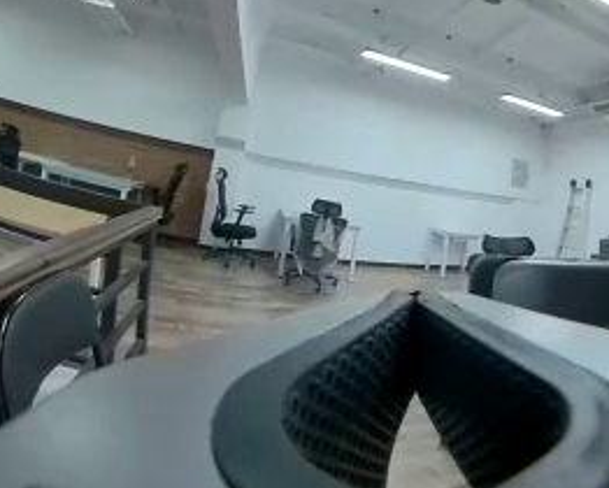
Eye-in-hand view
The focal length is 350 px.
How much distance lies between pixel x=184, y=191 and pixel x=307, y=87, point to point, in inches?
about 91.9 inches
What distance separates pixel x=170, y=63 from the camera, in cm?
about 463.6 centimeters
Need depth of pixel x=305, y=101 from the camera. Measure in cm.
about 496.2 centimeters
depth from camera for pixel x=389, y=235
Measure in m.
about 5.628 meters
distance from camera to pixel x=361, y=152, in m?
about 5.240 meters
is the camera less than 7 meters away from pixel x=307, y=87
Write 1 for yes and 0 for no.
1
